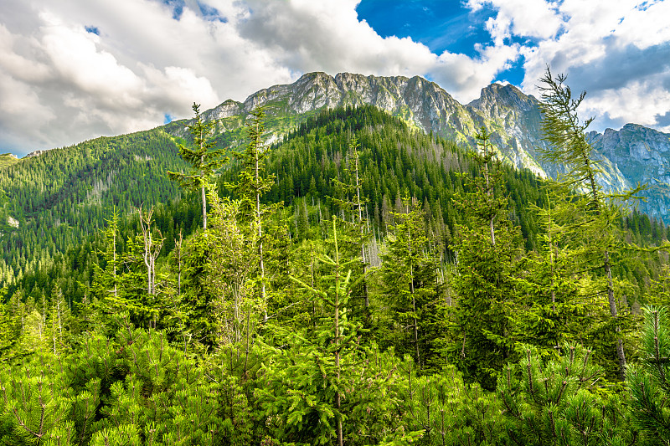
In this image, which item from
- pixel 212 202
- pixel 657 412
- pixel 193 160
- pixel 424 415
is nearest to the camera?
pixel 657 412

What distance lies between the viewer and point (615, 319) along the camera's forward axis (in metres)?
8.64

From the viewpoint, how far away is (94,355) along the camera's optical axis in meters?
4.96

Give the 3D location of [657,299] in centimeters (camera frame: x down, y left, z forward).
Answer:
(407, -1706, 1447)

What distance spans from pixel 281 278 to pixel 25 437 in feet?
47.3

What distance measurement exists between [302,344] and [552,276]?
9.19 metres

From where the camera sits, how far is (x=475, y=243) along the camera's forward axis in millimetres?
11688

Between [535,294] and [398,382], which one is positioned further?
[535,294]

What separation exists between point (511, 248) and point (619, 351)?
18.1 feet

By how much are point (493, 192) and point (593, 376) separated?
11.1m

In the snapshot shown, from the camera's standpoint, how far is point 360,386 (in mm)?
3877

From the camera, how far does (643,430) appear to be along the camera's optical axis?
2.56 m

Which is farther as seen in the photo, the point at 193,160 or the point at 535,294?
the point at 193,160

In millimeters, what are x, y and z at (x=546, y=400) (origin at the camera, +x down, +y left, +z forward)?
(2256, -2688, 3480)

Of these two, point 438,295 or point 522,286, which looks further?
point 438,295

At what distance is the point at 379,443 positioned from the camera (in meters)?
3.58

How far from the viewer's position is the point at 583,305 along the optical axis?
28.9 ft

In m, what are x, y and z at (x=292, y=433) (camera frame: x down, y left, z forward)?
(3.25, 0.65, 4.22)

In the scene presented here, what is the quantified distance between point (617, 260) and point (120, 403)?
14108mm

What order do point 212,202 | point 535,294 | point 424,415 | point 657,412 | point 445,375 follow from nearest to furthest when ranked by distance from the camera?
1. point 657,412
2. point 424,415
3. point 445,375
4. point 535,294
5. point 212,202

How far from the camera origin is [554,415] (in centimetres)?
320

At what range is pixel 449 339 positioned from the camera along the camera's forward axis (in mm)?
13719

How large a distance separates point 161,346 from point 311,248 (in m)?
14.3
